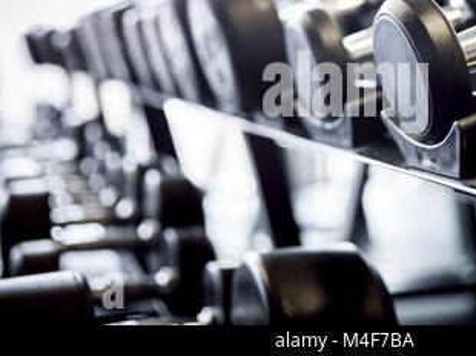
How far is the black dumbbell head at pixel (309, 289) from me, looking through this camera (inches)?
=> 41.6
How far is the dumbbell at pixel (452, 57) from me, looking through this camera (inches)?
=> 32.1
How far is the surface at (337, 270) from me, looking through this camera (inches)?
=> 42.5
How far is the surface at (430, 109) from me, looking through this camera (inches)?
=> 32.6
